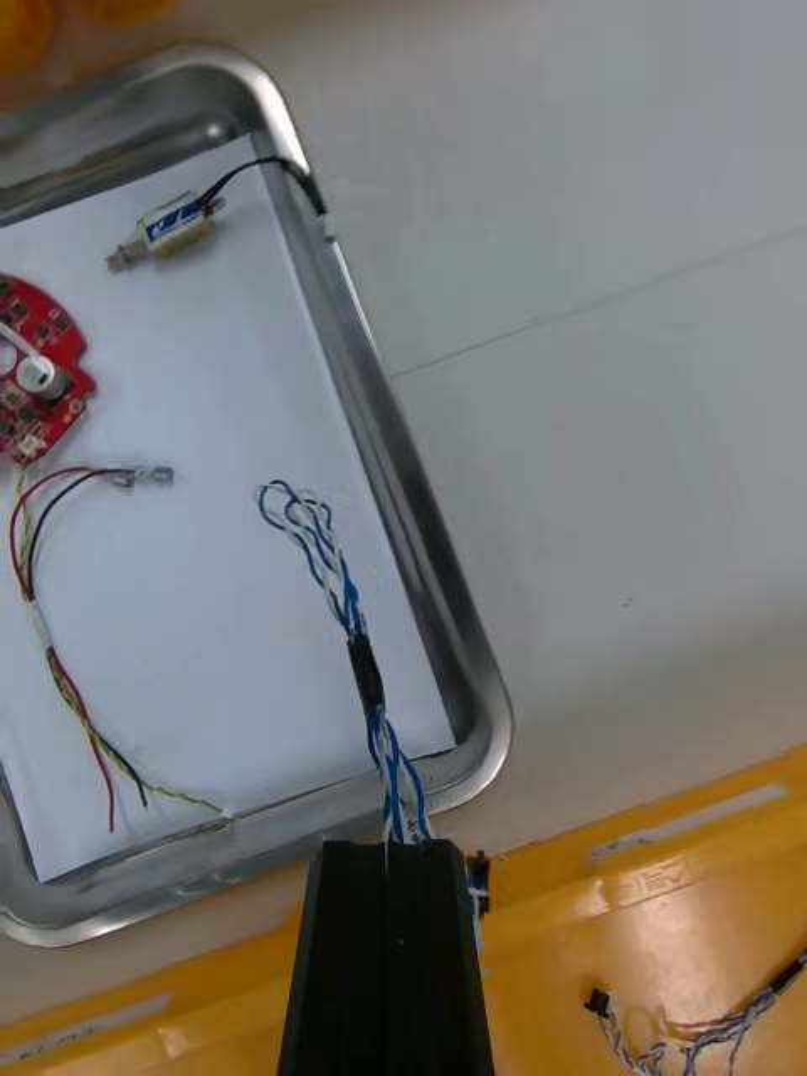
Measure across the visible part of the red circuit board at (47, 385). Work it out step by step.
True span ≈ 7.1 cm
Opposite edges: (47, 296), (47, 449)
Apparent span = 449 - 296 = 153 px
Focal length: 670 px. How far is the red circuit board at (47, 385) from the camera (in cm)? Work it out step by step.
Depth = focal length × true span / apparent span = 670 × 7.1 / 153 = 31.1 cm
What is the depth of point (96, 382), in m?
0.31
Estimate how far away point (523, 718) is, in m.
0.32
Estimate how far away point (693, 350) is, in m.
0.31
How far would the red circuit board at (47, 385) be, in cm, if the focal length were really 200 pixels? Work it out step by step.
Depth = focal length × true span / apparent span = 200 × 7.1 / 153 = 9.3 cm
